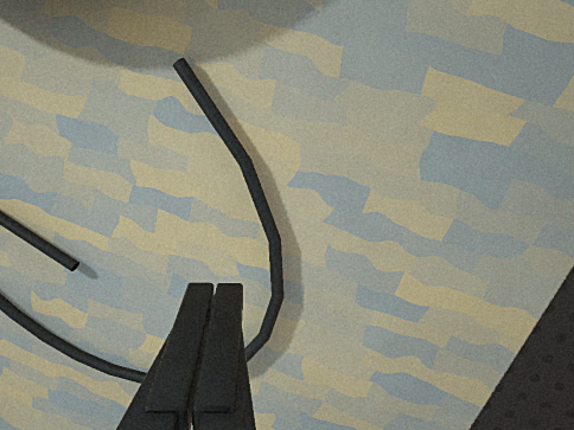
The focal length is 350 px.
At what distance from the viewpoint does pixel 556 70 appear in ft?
0.474

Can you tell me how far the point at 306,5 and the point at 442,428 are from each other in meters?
0.210

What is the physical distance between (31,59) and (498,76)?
203 millimetres

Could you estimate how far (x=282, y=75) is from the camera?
152 millimetres

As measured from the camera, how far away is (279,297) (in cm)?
17.1

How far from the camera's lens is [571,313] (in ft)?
2.628

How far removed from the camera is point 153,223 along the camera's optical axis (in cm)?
17.4

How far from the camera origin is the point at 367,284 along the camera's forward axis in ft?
0.562

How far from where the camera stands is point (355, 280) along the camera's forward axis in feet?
0.562

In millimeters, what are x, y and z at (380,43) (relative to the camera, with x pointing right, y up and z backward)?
(36, 68, -147)

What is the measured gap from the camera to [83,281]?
0.186 metres

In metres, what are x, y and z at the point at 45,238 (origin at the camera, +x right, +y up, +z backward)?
(-0.131, -0.013, -0.181)

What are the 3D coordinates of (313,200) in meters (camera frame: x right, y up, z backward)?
(0.012, 0.006, -0.164)

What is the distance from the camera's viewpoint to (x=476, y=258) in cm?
16.4
